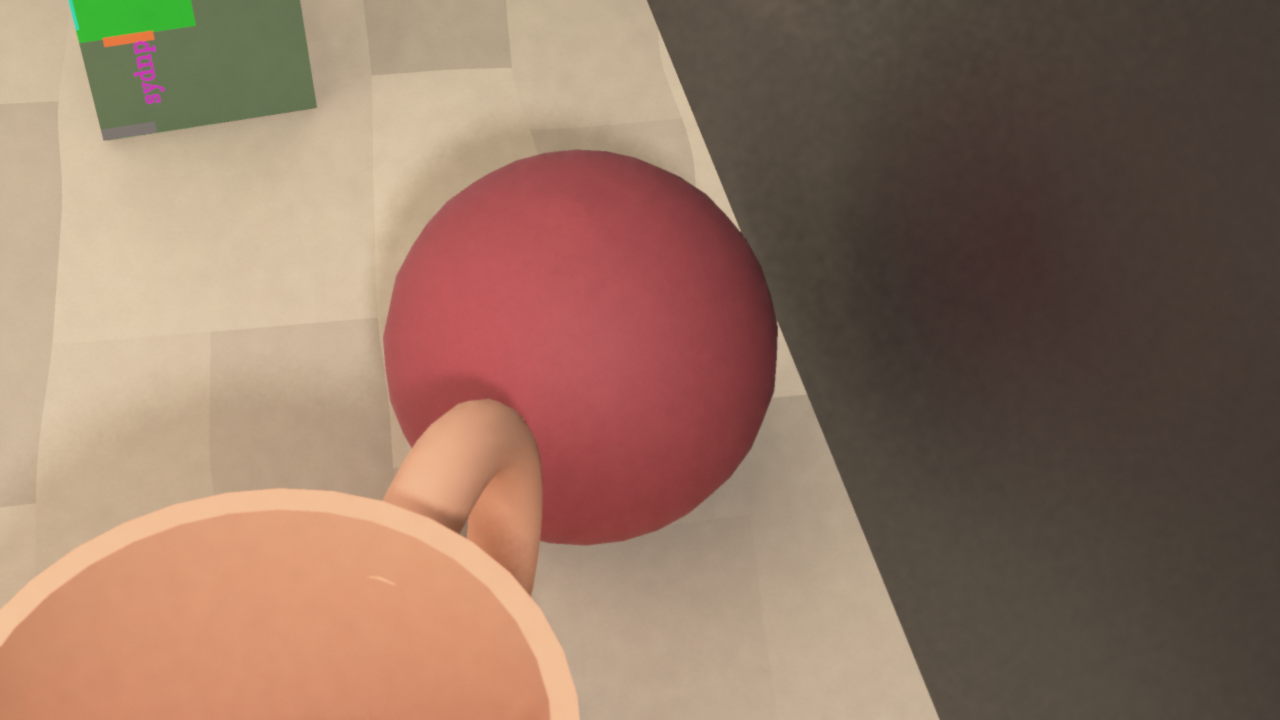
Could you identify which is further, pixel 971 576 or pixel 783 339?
pixel 783 339

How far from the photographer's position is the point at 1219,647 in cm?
23.7

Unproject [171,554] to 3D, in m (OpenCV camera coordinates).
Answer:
(-0.053, 0.022, 0.280)

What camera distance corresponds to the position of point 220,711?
30.5cm

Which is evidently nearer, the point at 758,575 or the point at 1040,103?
the point at 1040,103

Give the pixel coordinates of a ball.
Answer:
[591, 334]

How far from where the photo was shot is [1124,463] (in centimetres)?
25.2

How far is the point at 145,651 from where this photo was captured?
0.290 metres

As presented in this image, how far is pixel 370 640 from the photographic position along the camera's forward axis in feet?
0.970

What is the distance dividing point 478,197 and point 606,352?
1.25 inches

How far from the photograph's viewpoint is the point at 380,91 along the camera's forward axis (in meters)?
0.436

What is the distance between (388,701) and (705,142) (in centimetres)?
15.0

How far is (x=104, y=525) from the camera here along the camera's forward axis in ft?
1.228

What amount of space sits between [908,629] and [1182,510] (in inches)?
4.74

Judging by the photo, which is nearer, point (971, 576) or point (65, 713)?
point (65, 713)

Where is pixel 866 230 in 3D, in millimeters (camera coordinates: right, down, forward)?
(30, -17, 333)

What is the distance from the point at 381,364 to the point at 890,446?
9.2cm

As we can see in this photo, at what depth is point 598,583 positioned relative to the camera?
36.6cm
